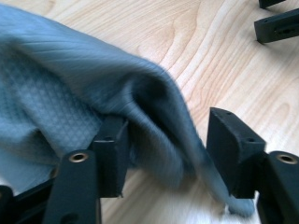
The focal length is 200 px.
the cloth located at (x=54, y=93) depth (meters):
0.083
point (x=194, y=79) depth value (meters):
0.173
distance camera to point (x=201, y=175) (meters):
0.105
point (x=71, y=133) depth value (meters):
0.085
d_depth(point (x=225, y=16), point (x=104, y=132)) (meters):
0.152
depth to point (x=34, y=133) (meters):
0.092
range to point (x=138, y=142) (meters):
0.100
